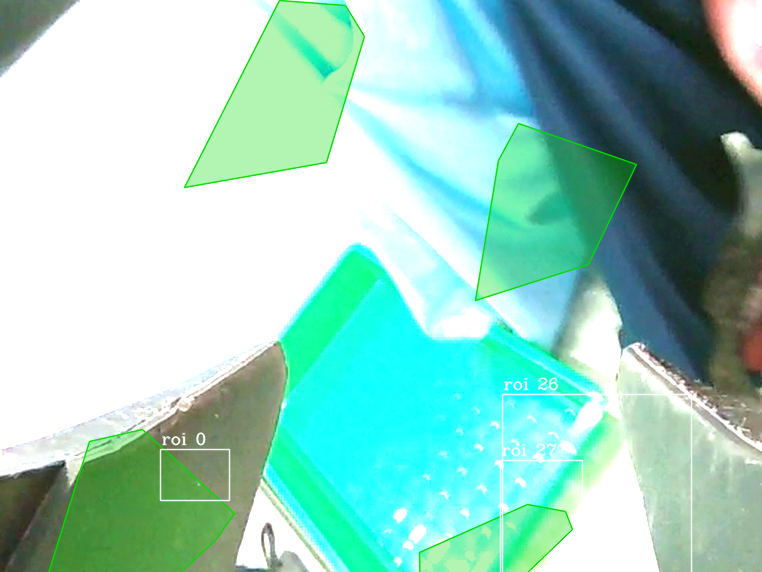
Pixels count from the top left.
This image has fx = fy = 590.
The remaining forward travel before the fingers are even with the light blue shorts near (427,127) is twenty-four centimetres.
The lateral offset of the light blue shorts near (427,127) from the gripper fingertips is two centimetres to the left.
